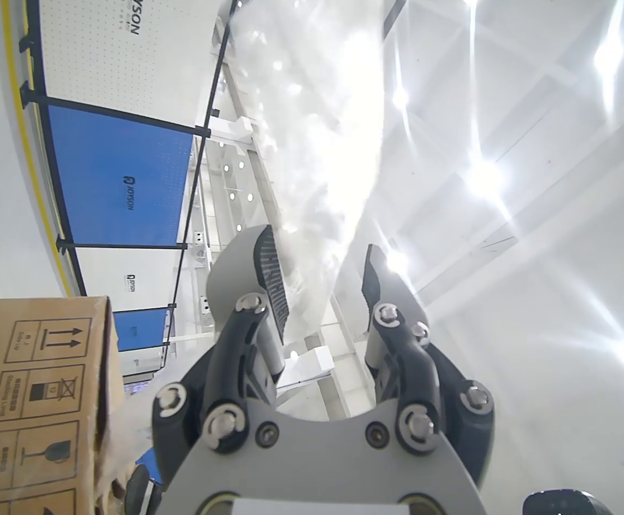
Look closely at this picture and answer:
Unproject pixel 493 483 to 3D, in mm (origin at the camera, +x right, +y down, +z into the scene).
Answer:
(3155, 3990, 4178)

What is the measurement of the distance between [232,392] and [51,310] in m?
0.219

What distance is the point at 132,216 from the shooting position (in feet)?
8.457

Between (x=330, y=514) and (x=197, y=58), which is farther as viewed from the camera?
(x=197, y=58)

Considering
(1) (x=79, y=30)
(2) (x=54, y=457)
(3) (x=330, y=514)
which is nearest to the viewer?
(3) (x=330, y=514)

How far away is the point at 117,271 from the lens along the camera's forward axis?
123.73 inches

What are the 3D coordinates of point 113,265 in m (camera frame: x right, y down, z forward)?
(-2.295, 0.100, 3.041)

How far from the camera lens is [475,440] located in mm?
62

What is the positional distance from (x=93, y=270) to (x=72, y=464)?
3.714 metres

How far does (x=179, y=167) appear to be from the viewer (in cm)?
232.6

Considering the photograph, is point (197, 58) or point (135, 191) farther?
point (135, 191)

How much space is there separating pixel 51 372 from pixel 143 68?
220.5cm

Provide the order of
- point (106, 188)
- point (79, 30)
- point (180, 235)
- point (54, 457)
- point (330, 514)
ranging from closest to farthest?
point (330, 514) < point (54, 457) < point (79, 30) < point (106, 188) < point (180, 235)

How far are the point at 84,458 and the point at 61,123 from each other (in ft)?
8.265

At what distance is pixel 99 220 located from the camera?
2497 millimetres

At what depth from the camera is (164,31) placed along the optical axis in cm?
153.6

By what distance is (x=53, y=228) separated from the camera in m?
2.324

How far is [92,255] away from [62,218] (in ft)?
1.876

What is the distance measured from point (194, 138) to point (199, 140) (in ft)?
0.271

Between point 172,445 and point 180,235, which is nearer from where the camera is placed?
point 172,445

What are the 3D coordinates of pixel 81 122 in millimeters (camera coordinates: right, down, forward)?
(-1644, -955, 1799)

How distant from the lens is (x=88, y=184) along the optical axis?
2183 mm

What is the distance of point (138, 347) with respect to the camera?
187.11 inches
